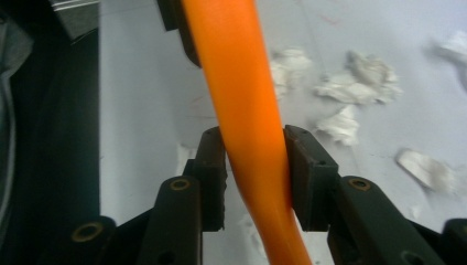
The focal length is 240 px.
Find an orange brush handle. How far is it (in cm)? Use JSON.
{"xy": [223, 19], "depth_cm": 7.2}
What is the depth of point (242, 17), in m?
0.072
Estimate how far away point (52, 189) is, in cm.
24.6
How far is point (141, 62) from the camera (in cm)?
22.2
